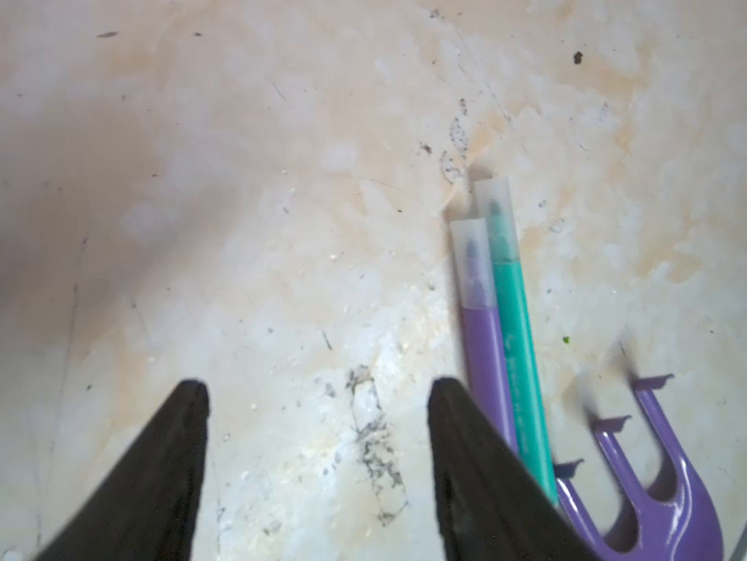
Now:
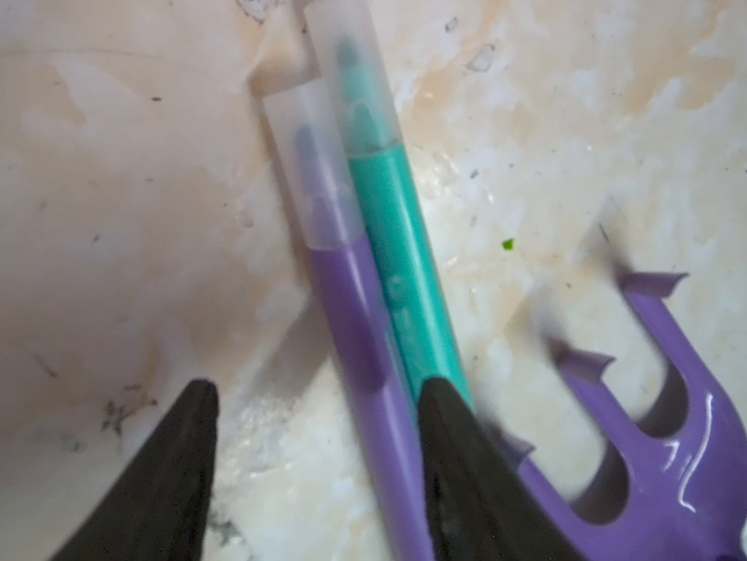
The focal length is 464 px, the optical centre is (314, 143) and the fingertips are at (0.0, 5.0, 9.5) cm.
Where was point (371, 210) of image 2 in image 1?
[500, 293]
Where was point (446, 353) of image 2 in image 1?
[536, 394]
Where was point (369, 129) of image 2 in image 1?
[505, 249]
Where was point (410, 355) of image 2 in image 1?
[514, 387]
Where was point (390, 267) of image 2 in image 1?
[508, 328]
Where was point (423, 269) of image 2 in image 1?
[527, 335]
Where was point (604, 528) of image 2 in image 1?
[622, 555]
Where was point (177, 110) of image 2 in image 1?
[408, 219]
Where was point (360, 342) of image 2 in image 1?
[489, 369]
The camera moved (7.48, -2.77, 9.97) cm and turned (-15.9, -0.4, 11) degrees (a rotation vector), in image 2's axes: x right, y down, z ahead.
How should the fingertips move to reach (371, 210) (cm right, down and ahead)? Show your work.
In image 1: (500, 293)
Lens distortion: small
Without the rotation = (500, 293) rotated by (15.9, 0.4, -11) degrees = (509, 124)
Parallax in x = 509 − 371 = 138 px
Pixels from centre = 509 − 314 = 195 px
Depth = (focal length × move right − pixels from centre × move ahead) / parallax = (464 × 7.48 − 195 × 9.97) / 138 = (3470.72 − 1944.15) / 138 = 1526.57 / 138 = 11.1 cm
Right of the camera = (x − centre x) × depth / focal length = (371 − 314) × 11.1 / 464 = 1.4 cm
Down from the camera = (y − centre y) × depth / focal length = (210 − 143) × 11.1 / 464 = 1.6 cm
Offset = (right, down, depth) − fingertips = (1.4, 1.6, 11.1) − (0.0, 5.0, 9.5) = (1.4, -3.4, 1.6) cm
If I closed now, would that point be between the fingertips? no
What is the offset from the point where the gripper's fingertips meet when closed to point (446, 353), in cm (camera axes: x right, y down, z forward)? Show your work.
In image 1: (536, 394)
Lens distortion: small, but non-square pixels can throw off triangulation
Depth by eye ≈ 11.4 cm
Right of the camera ≈ 3.2 cm
Down from the camera ≈ 4.8 cm
Offset = (right, down, depth) − fingertips = (3.2, 4.8, 11.4) − (0.0, 5.0, 9.5) = (3.2, -0.2, 1.9) cm
If I closed now, would that point be between the fingertips? no
